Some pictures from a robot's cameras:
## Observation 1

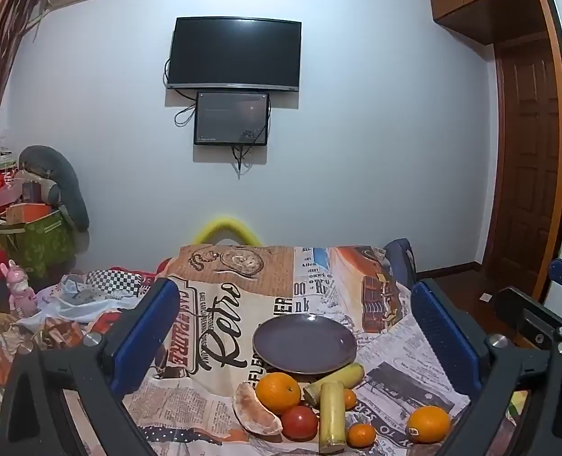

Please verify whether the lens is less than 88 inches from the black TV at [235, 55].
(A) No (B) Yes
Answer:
B
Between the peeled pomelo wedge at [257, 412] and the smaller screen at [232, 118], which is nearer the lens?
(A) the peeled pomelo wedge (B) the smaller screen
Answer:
A
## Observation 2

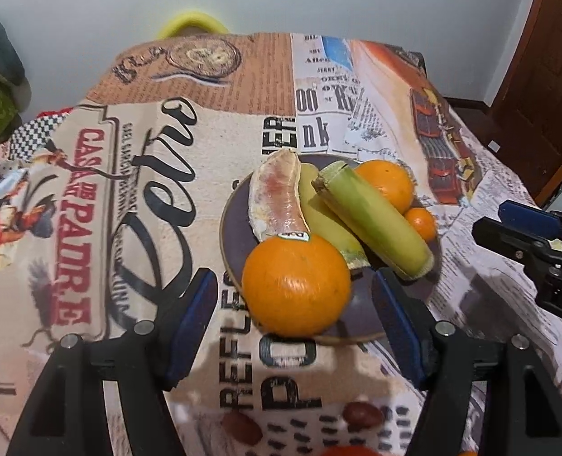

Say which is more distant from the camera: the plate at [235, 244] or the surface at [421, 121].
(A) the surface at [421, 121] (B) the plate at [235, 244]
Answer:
A
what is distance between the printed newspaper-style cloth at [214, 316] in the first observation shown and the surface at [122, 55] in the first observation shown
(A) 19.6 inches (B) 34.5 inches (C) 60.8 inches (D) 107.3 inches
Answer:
C
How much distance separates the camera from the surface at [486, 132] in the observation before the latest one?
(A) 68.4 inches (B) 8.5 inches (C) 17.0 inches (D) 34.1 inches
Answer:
A
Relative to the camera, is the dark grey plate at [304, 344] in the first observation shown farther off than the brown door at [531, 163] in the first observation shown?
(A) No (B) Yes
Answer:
A
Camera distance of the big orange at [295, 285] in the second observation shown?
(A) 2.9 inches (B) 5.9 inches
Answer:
B
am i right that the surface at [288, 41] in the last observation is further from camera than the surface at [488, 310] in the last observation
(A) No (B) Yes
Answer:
B
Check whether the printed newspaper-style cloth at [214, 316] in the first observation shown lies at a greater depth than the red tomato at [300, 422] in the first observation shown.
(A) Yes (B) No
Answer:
A
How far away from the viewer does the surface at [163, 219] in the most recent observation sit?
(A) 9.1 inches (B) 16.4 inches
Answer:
A
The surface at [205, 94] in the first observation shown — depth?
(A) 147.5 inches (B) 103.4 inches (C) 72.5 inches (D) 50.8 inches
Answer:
D
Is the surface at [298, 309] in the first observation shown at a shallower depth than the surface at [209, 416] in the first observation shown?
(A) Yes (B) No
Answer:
B
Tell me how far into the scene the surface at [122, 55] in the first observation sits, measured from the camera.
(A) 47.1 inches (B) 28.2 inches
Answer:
A
